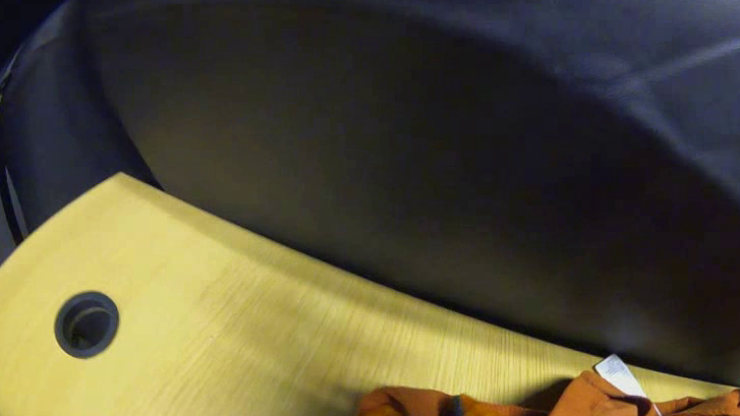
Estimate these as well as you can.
The depth of point (403,260) minus the depth of point (506,206) comes out to 5.0 cm.
From the lens, point (516,97) is about 11.4 cm away.
The nearer to the camera, of point (260,157) and point (638,90), is point (638,90).
Point (380,225) is at a depth of 18.3 cm.
